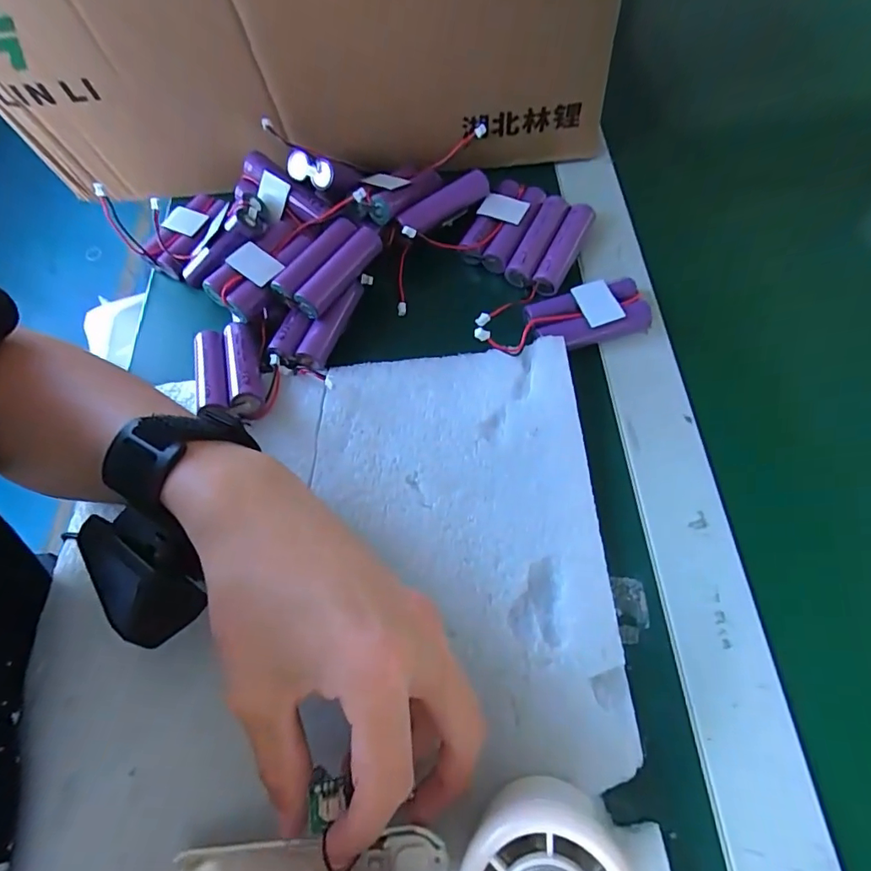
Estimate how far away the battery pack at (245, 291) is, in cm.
31.0
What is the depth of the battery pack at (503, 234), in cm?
33.4
